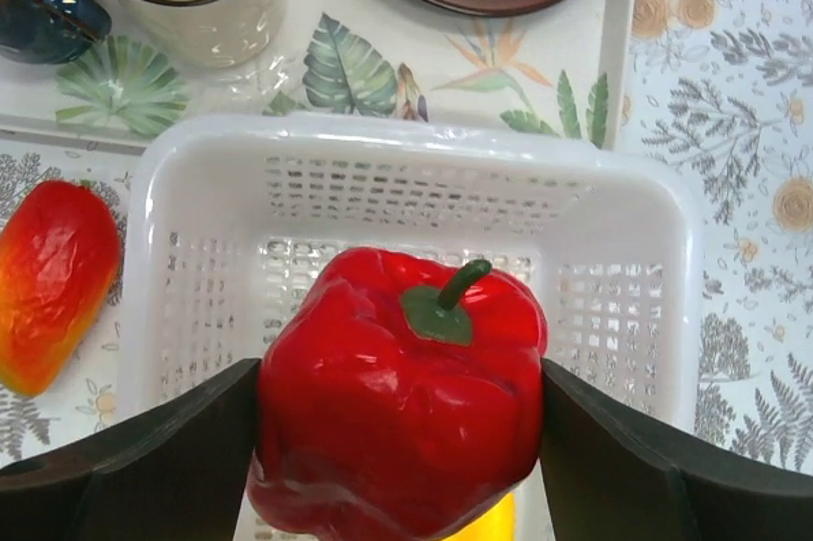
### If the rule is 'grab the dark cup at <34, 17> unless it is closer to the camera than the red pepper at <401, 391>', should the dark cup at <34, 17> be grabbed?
Yes.

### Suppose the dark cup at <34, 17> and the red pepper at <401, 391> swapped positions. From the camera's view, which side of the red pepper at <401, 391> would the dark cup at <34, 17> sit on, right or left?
Right.

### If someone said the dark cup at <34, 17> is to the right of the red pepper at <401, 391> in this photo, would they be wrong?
Yes.

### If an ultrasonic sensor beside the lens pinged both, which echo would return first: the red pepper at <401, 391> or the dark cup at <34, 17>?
The red pepper.

